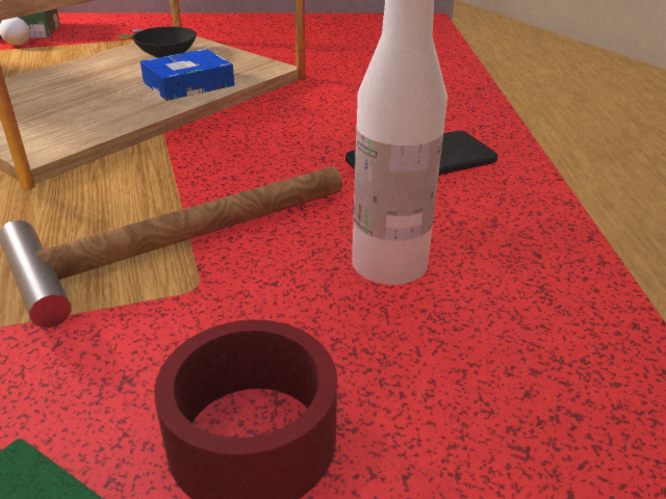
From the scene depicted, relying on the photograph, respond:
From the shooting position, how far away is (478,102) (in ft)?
2.577

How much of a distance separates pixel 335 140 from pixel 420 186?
266mm

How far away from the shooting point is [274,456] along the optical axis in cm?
30.7

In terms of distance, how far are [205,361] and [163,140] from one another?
0.380 metres

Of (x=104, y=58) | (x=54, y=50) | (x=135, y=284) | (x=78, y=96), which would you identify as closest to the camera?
(x=135, y=284)

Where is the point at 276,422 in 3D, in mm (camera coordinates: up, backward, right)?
(-101, -377, -33)

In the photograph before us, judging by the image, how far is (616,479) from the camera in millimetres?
348

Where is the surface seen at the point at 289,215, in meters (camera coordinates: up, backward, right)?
(0.030, -0.565, -0.038)

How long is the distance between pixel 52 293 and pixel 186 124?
1.107 feet

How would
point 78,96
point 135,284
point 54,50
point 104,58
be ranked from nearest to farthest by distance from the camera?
point 135,284 → point 78,96 → point 104,58 → point 54,50

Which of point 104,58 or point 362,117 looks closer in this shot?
point 362,117

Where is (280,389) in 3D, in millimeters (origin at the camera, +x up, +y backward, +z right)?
(-86, -395, -32)

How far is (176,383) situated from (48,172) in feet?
1.175

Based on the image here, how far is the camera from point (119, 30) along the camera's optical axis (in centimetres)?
101.2

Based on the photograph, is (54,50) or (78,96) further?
(54,50)

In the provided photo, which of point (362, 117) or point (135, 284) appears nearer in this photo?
point (362, 117)

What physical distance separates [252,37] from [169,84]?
300mm

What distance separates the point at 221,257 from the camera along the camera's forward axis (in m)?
0.513

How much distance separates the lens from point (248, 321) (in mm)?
377

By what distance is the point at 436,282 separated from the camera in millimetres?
489

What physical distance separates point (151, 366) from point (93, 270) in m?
0.122

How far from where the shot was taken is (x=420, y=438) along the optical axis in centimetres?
36.9

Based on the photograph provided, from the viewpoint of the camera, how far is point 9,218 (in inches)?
21.87
